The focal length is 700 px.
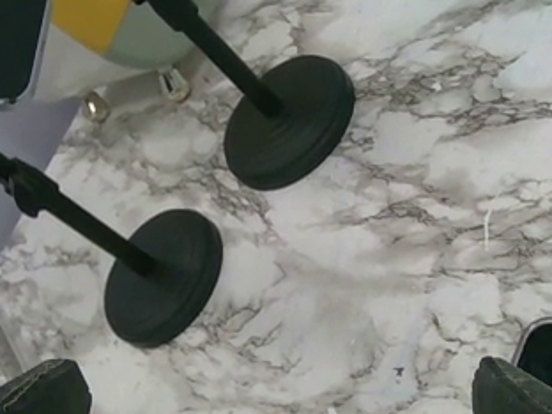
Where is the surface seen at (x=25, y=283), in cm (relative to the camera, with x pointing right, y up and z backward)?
(-24.1, -7.5, -67.3)

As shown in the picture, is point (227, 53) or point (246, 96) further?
point (246, 96)

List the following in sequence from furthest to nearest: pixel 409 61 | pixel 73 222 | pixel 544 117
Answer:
pixel 409 61
pixel 73 222
pixel 544 117

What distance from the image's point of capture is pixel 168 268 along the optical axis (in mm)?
512

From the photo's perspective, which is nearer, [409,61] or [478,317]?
[478,317]

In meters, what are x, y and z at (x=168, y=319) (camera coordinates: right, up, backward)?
(-0.076, -0.080, -0.490)

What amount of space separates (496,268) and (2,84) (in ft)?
0.844

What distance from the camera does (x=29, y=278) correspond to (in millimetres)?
672

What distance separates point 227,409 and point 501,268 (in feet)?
0.629

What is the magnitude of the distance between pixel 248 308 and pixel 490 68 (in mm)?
220

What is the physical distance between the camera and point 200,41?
466mm

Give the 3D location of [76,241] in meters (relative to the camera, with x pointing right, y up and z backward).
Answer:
(-0.184, -0.033, -0.651)

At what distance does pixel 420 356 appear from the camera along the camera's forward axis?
0.366 meters

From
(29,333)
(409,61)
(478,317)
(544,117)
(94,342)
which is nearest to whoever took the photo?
(478,317)

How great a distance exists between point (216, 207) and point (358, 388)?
213 millimetres

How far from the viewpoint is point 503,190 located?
38.7 centimetres

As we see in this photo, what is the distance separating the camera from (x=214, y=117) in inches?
23.98

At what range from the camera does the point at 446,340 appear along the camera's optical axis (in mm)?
361

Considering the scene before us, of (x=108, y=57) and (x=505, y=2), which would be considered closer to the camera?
(x=505, y=2)

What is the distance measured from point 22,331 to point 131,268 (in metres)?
0.185

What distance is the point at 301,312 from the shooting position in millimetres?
435

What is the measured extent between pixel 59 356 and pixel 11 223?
0.276 meters

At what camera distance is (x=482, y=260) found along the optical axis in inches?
14.68
